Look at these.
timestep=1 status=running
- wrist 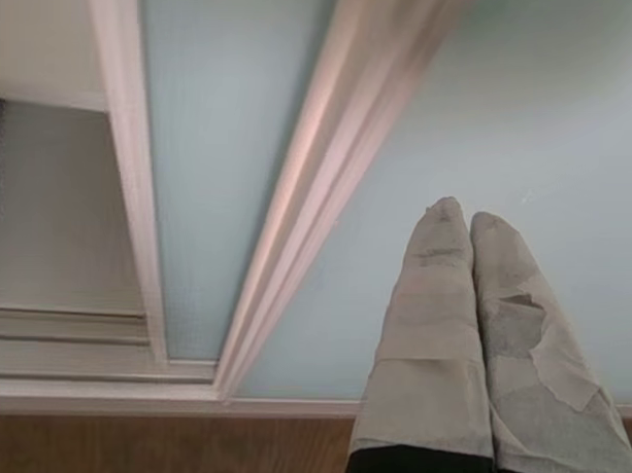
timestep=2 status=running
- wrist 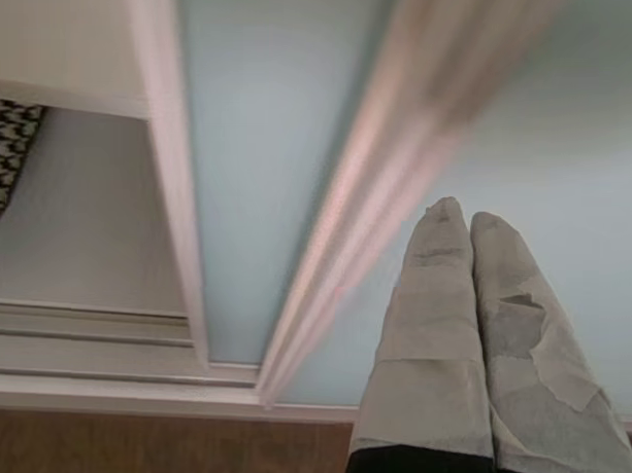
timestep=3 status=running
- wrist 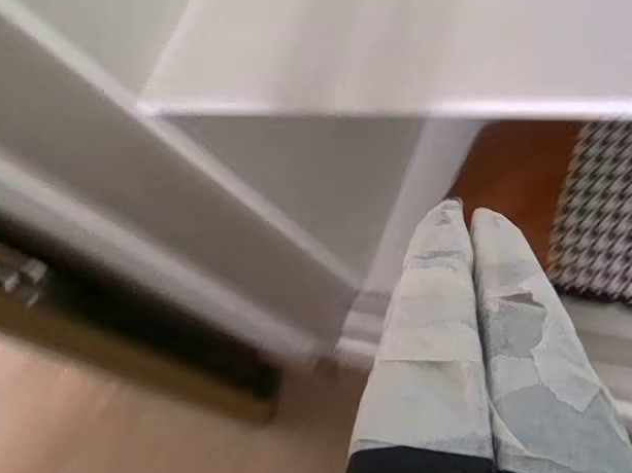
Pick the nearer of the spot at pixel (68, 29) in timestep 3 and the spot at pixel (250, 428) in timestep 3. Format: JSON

{"estimate": "spot at pixel (68, 29) in timestep 3"}

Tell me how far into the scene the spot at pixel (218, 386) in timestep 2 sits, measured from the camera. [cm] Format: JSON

{"estimate_cm": 79.6}

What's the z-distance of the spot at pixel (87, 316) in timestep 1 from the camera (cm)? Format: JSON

{"estimate_cm": 82.0}

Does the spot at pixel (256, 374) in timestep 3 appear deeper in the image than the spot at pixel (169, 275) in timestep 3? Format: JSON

{"estimate": true}

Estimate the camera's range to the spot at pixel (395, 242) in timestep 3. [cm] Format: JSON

{"estimate_cm": 102.7}

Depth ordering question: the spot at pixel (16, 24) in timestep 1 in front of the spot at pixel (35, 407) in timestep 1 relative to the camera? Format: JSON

{"estimate": true}

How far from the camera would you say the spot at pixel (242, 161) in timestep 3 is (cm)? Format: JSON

{"estimate_cm": 82.4}

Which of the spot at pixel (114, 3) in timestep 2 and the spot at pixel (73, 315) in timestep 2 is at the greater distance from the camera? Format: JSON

{"estimate": "spot at pixel (73, 315) in timestep 2"}

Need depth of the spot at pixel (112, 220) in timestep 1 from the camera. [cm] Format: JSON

{"estimate_cm": 85.9}

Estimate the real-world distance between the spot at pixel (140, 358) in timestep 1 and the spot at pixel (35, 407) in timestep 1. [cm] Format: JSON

{"estimate_cm": 13.2}

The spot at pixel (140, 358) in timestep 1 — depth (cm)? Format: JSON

{"estimate_cm": 81.2}

